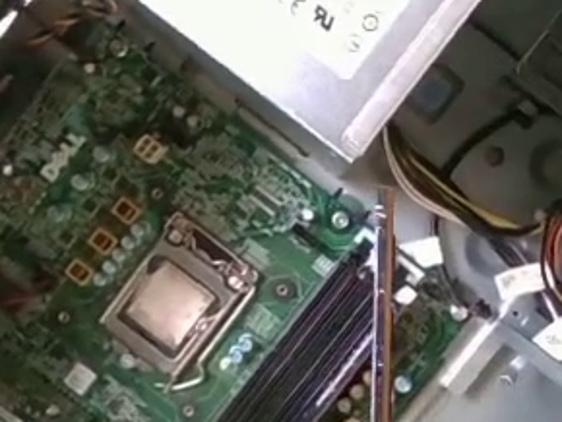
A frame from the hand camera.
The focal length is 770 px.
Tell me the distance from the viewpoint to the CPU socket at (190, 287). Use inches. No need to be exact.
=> Looks like 14 inches.
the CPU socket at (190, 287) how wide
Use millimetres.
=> 49 millimetres wide.
